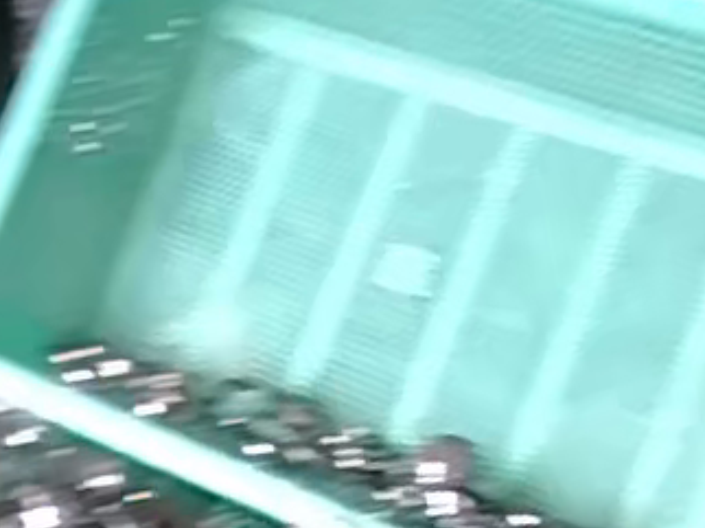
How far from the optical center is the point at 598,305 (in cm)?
77.1

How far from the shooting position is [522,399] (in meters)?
0.769

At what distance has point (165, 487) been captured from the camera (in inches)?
27.02

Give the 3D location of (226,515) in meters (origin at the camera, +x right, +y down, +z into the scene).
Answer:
(-0.062, 0.125, 0.681)

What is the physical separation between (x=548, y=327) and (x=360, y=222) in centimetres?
12.0

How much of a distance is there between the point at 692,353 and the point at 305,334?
207mm

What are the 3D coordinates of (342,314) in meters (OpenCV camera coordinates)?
(-0.006, 0.029, 0.790)

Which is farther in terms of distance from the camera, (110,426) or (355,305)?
(355,305)

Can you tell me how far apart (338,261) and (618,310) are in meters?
0.155

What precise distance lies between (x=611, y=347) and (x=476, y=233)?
0.095 metres

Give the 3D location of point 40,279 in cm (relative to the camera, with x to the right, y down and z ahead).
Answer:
(-18.7, 0.9, 81.6)

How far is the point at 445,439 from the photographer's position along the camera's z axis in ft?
2.495

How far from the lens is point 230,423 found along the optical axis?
734mm

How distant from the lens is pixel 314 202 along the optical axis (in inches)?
32.13

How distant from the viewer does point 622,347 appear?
0.762m

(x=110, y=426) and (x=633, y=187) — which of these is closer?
(x=110, y=426)

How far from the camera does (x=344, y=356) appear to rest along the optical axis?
782 mm

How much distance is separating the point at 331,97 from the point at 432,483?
0.240m

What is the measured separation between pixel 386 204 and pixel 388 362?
9.2 cm

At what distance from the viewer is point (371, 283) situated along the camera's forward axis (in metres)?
0.791
